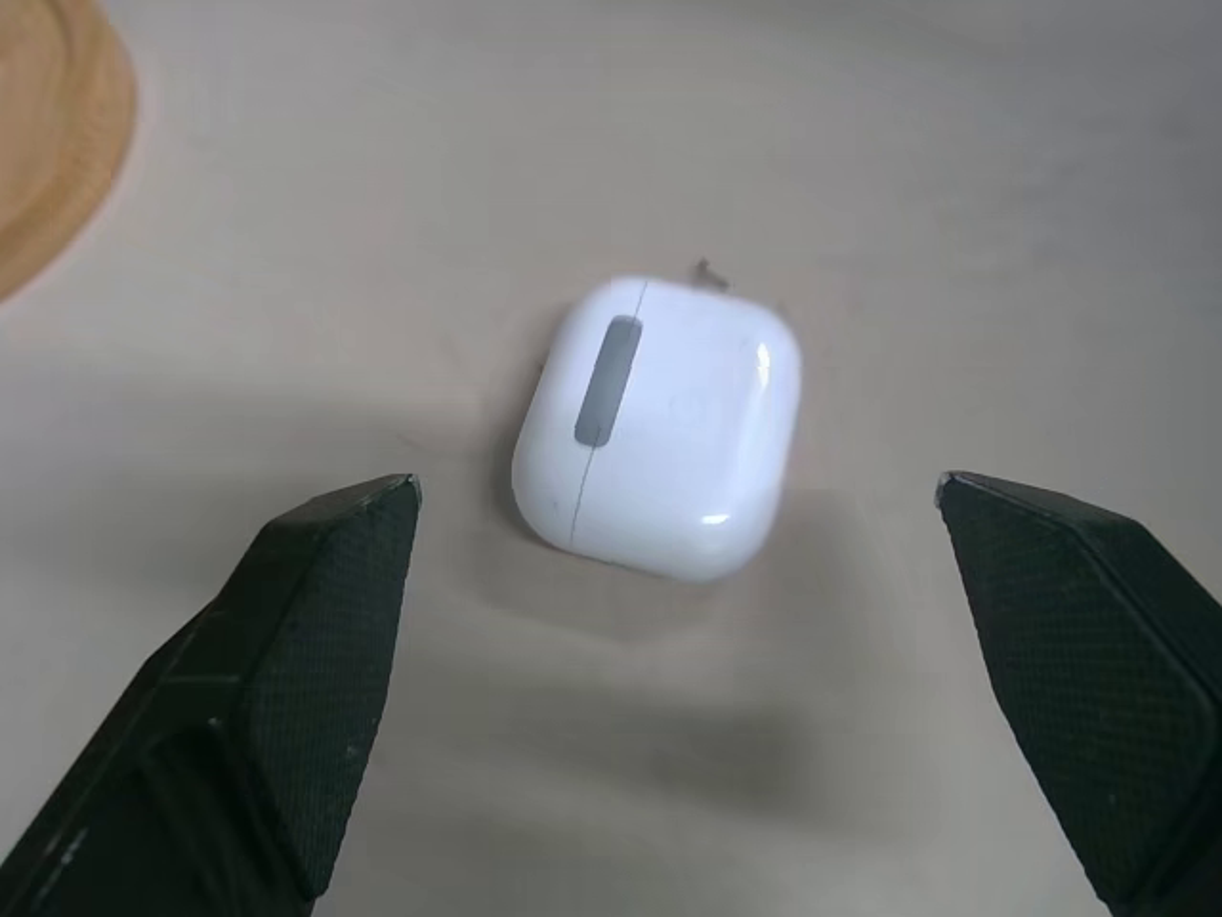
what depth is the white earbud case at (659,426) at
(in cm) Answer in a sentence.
The camera is separated from the white earbud case at (659,426) by 12.1cm.
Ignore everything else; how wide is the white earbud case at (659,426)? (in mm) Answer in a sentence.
Measured across, the white earbud case at (659,426) comes to 43mm.
